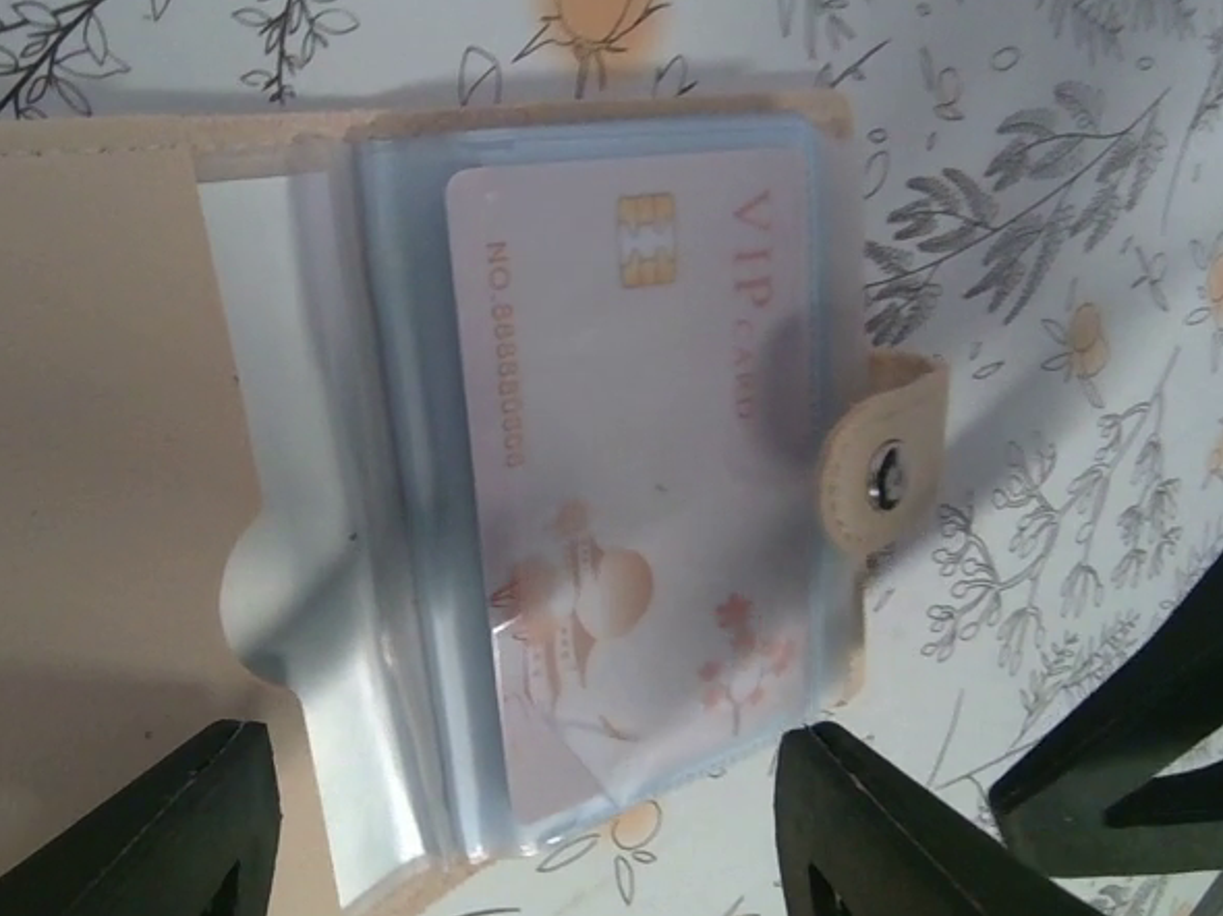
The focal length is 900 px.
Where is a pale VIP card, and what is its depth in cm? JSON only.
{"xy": [635, 284], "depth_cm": 11.3}
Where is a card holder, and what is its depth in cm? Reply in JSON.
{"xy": [1, 554], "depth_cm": 8.8}
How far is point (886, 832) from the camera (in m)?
0.07
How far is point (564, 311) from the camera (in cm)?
10.9
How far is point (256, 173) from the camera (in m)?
0.10
